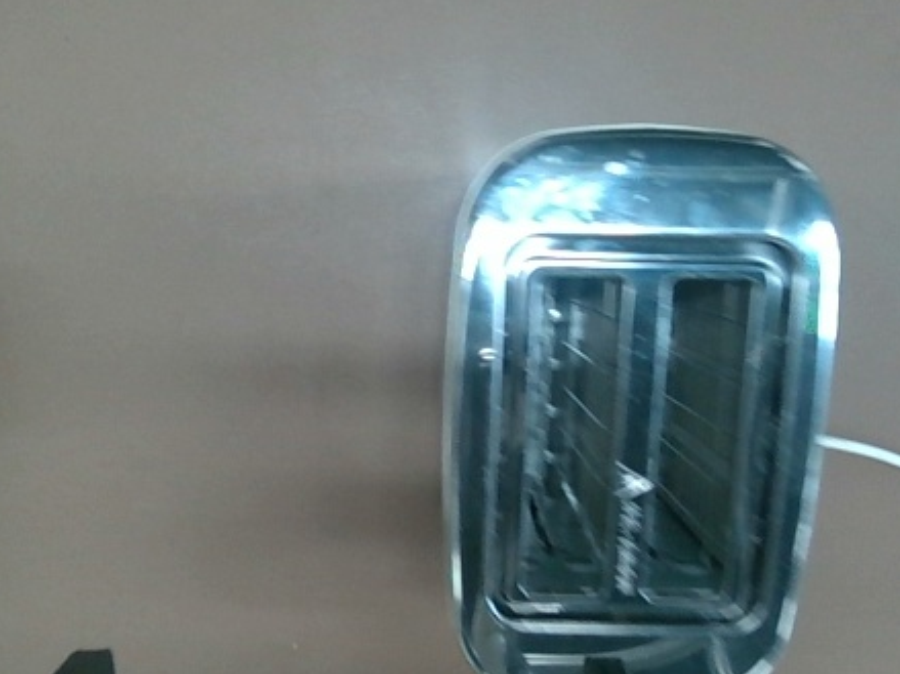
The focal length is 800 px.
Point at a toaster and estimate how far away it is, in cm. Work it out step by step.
Location: (644, 447)
Endpoints: (446, 413), (825, 418)
Size in pixels = sqrt((825 - 446)**2 + (418 - 413)**2) = 379 px
Actual size ~ 15.8 cm
Depth = focal length * actual size / size in pixels = 800 * 15.8 / 379 = 33.4 cm
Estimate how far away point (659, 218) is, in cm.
31.1
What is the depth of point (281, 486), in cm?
52.7
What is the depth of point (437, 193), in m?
0.491
